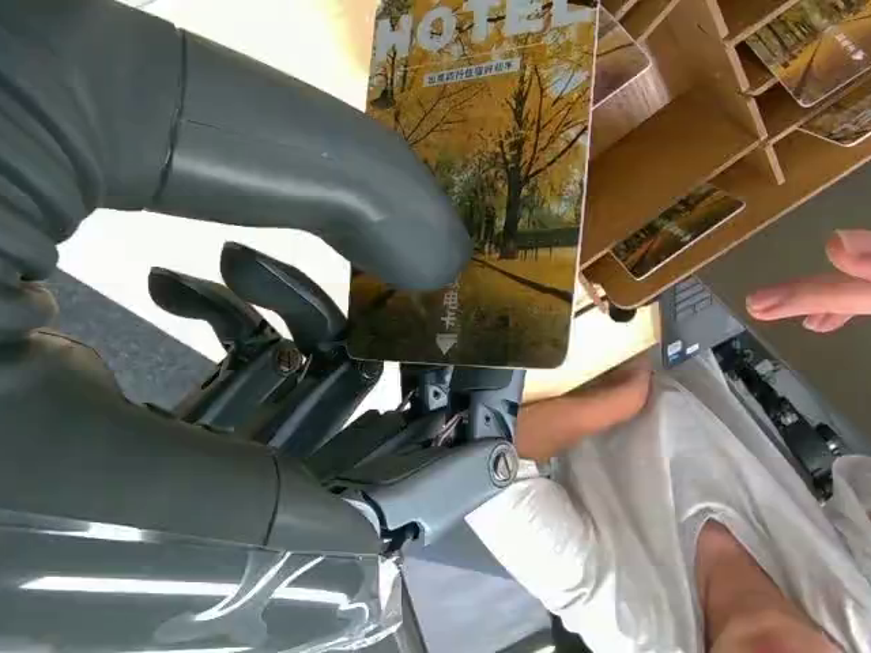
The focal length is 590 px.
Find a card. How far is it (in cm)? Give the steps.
Position in the image: (697, 214)
Endpoints: (623, 265), (727, 193)
Size in pixels = √((727 - 623)² + (265 - 193)²) = 126 px
Actual size ≈ 5.4 cm
Distance = focal length · actual size / size in pixels = 590 · 5.4 / 126 = 25.3 cm
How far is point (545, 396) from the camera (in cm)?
66.2
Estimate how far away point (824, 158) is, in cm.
27.8
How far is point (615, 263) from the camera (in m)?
0.307
